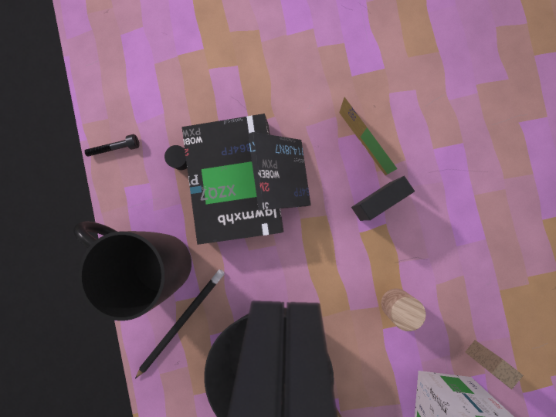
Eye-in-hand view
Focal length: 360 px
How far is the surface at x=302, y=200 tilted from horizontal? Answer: 55°.
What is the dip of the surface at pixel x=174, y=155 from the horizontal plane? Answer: 0°.
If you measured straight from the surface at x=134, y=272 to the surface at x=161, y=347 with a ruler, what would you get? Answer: 0.081 m.
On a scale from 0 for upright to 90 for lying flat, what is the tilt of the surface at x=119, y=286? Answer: 4°.
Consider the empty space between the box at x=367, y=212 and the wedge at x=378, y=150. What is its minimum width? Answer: 0.008 m.
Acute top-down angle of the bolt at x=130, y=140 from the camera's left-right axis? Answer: 13°.
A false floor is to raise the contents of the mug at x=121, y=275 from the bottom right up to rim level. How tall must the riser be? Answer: 0.086 m.
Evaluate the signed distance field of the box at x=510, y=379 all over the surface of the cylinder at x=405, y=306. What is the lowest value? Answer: 0.065 m.
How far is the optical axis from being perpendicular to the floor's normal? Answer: 86°.
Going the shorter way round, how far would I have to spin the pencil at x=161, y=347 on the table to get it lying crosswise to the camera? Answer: 51°.
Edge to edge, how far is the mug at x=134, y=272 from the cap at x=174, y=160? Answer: 0.068 m.
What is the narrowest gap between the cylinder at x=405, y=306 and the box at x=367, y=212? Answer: 0.076 m.
